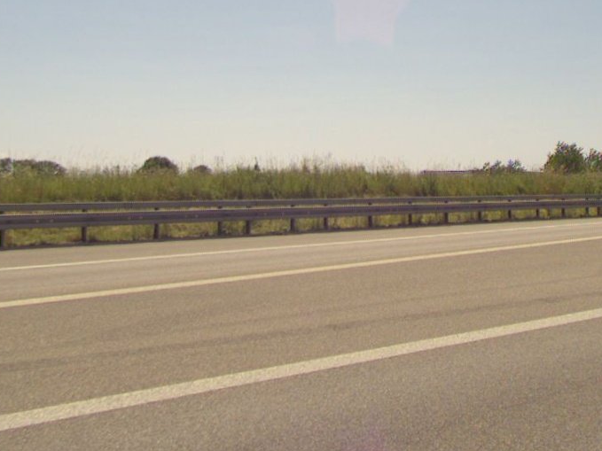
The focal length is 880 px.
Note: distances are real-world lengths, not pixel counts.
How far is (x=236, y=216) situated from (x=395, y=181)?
430 inches

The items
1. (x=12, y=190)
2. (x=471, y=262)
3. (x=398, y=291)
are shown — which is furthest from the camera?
(x=12, y=190)

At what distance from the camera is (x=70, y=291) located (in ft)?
34.3

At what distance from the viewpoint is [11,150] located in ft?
74.3

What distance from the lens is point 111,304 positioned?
9.41 meters

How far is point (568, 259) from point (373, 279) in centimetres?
442

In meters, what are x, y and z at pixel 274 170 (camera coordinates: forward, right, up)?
(28.73, -0.87, 1.75)

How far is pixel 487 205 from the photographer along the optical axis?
31.0 metres

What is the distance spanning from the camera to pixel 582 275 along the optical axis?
12453 millimetres

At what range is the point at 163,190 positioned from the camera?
2496 cm

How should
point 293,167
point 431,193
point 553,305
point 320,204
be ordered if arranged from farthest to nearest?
point 431,193 > point 293,167 > point 320,204 > point 553,305

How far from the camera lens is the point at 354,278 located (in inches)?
465

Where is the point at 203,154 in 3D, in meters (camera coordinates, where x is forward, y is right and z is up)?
(26.79, -2.97, 2.09)

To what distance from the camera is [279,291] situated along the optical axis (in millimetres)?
10672

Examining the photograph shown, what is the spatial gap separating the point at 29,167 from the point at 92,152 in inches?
102

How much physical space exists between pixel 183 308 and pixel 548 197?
3241 centimetres

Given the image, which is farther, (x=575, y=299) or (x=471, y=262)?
(x=471, y=262)

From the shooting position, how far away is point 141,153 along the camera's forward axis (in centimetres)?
2541

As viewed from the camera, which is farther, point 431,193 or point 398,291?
point 431,193

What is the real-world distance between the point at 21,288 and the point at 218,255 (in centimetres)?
503

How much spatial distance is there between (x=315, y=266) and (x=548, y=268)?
3.45 metres

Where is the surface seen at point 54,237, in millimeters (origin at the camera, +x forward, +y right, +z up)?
(19727, -5495, -249)

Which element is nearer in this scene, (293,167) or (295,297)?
(295,297)
